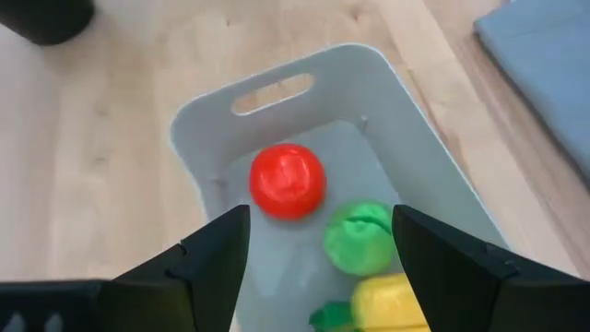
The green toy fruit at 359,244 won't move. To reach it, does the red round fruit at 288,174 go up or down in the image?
down

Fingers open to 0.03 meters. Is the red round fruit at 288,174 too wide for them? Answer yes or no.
yes

